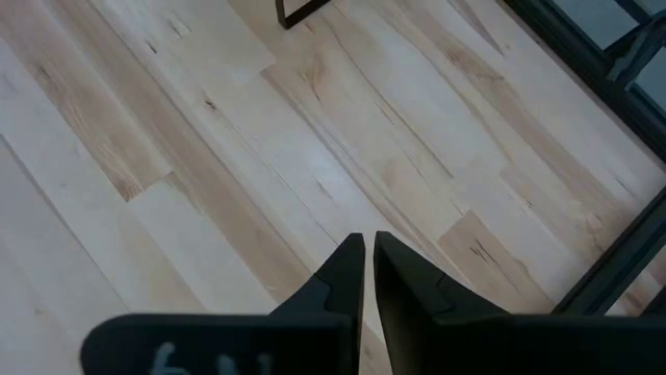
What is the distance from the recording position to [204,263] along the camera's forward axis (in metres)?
0.266

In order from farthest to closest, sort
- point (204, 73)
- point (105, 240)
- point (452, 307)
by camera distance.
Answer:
point (204, 73), point (105, 240), point (452, 307)

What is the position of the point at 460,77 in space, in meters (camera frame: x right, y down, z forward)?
(0.119, -0.108, 0.323)

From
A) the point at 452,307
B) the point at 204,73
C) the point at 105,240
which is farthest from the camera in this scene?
the point at 204,73

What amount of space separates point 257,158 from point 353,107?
97mm

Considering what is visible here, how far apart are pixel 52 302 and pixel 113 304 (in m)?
0.044

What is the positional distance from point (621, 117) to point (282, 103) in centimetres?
32.6

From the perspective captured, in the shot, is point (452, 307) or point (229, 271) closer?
point (452, 307)

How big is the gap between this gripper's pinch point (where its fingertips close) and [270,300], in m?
0.181

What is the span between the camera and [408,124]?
307mm

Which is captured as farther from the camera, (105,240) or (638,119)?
(638,119)

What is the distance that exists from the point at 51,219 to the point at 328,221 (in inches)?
8.61

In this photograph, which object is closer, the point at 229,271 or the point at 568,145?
the point at 229,271

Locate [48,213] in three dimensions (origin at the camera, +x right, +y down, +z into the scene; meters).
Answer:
(-0.228, 0.018, 0.265)

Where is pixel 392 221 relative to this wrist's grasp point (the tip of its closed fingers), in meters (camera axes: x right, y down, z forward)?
(0.037, 0.008, 0.177)

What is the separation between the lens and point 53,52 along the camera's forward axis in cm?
29.4

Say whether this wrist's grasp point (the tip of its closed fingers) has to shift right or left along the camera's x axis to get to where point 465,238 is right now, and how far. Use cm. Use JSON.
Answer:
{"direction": "right", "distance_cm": 10.0}

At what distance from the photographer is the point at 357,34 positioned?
323mm

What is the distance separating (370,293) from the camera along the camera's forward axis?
9.6cm

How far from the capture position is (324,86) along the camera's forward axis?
0.309 meters

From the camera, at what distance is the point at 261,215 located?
278 mm

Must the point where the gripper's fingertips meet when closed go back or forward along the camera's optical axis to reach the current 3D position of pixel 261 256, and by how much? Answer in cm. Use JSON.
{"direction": "forward", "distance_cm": 16.2}

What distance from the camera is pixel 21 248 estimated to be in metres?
0.257

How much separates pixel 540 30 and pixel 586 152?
0.426 feet

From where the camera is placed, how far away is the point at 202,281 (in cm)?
26.3

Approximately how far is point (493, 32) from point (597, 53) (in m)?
0.099

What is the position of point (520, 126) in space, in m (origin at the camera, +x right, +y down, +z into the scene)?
(0.174, -0.060, 0.317)
